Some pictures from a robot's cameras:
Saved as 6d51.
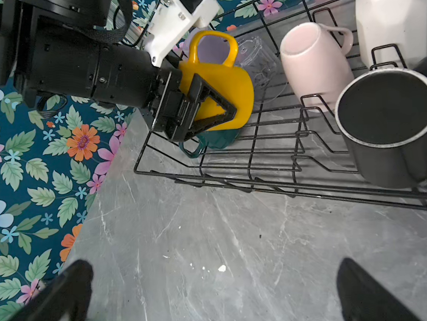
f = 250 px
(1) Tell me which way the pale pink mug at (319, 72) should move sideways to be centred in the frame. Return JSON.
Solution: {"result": "left"}
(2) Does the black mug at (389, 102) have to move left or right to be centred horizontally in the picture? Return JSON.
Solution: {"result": "left"}
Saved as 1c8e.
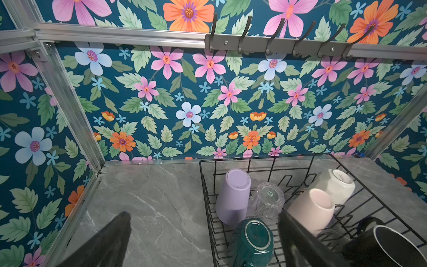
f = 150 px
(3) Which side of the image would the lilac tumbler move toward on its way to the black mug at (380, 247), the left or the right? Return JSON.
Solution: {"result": "right"}
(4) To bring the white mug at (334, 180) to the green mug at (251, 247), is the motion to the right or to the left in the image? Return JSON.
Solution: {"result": "left"}
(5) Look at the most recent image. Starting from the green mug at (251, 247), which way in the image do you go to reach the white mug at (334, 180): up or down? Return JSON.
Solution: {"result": "up"}
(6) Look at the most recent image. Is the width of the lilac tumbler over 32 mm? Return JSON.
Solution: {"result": true}
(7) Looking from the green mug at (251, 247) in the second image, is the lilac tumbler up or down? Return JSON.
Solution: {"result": "up"}
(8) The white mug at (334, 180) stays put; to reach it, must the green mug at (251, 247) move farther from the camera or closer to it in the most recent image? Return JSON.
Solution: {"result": "farther"}
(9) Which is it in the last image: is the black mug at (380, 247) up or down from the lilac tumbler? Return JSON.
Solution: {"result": "down"}
